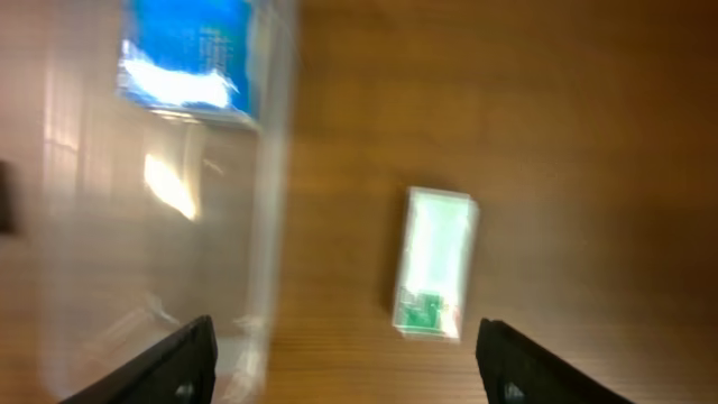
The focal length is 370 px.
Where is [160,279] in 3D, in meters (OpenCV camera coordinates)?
(-0.173, 0.071, 0.322)

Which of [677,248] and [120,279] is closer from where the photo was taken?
[120,279]

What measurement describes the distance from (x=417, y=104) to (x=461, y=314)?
7.74 inches

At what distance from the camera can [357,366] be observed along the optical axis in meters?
0.334

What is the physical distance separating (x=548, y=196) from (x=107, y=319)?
41.5cm

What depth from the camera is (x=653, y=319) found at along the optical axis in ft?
1.136

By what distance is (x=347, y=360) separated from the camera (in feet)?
1.092

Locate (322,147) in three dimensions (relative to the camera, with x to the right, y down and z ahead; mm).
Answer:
(-30, -47, 325)

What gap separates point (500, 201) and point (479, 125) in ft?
0.238

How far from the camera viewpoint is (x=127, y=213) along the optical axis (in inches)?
12.55

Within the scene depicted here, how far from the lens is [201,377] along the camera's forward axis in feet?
0.279

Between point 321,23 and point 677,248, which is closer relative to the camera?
point 321,23

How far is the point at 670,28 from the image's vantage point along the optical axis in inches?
13.26

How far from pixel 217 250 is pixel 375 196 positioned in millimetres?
149

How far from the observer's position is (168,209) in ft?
1.051

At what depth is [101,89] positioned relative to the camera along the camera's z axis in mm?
314

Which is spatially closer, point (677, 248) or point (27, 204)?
point (27, 204)

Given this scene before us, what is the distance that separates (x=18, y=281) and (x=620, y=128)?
562mm

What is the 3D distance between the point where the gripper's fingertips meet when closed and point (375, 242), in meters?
0.236

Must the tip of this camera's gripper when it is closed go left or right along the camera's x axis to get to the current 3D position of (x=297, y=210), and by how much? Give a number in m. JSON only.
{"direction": "left", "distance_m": 0.051}

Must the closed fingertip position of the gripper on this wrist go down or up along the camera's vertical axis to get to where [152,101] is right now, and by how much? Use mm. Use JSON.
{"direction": "up", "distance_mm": 103}

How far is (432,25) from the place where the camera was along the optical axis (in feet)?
1.069

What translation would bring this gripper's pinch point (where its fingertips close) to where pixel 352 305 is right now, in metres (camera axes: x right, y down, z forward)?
(-0.002, 0.061, 0.237)

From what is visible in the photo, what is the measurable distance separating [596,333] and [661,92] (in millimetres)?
236

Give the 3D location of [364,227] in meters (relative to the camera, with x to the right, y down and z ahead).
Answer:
(0.008, 0.024, 0.329)
